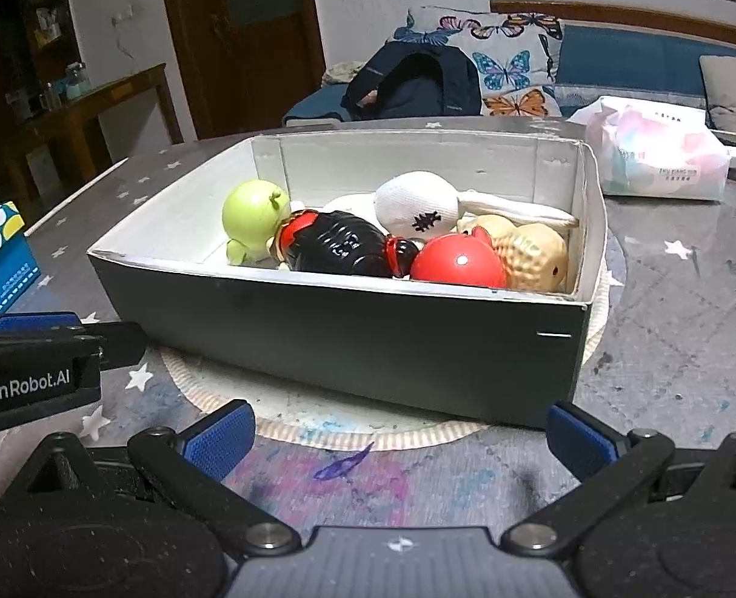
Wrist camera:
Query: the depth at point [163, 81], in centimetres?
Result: 214.5
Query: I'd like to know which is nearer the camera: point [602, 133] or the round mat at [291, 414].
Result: round mat at [291, 414]
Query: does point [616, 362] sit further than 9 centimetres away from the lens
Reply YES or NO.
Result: YES
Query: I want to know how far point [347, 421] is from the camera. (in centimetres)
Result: 20.7
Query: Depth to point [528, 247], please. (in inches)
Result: 8.7
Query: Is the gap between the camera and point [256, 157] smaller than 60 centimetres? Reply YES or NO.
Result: YES
